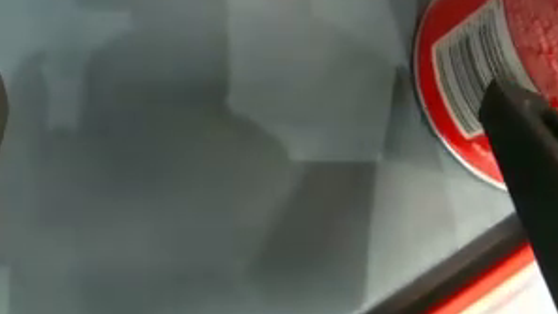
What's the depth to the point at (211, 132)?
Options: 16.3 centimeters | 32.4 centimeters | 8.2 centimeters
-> 16.3 centimeters
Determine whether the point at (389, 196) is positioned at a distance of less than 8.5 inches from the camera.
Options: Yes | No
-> Yes
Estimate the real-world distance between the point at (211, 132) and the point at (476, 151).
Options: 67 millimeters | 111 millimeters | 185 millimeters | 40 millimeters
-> 67 millimeters
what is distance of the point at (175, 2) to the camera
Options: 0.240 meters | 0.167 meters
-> 0.167 meters
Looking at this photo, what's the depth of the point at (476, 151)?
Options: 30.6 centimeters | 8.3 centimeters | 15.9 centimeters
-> 15.9 centimeters
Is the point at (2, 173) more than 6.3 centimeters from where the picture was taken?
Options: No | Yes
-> Yes
